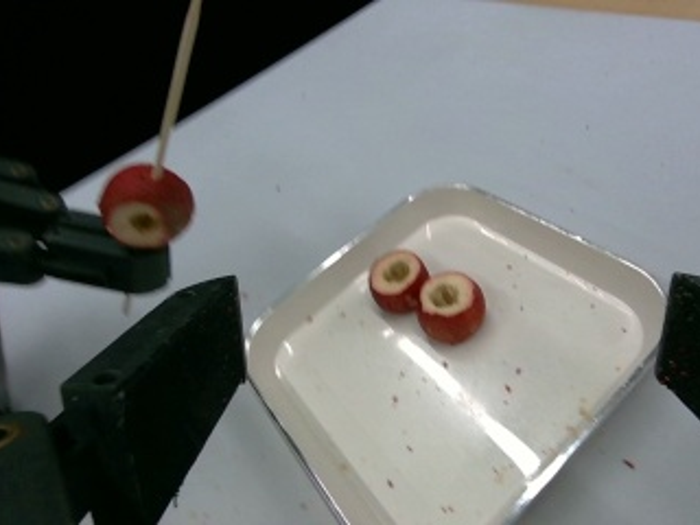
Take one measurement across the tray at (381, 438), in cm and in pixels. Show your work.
Physical size ≈ 15.0 cm
Edge pixels: (317, 482), (582, 243)
Apparent size = √((582 − 317)² + (482 − 243)²) = 357 px
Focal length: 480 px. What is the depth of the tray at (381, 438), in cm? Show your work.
Distance = focal length × physical size / apparent size = 480 × 15.0 / 357 = 20.2 cm
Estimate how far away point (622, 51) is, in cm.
33.8
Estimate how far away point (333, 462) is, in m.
0.195
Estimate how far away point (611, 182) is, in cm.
25.6
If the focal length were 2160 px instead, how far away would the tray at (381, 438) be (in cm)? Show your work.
Distance = focal length × physical size / apparent size = 2160 × 15.0 / 357 = 90.8 cm
